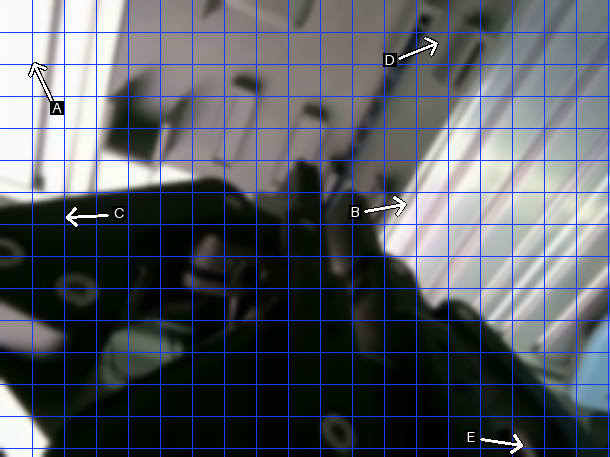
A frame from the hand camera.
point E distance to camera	94 mm
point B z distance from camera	352 mm
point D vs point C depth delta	204 mm
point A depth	296 mm
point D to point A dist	251 mm
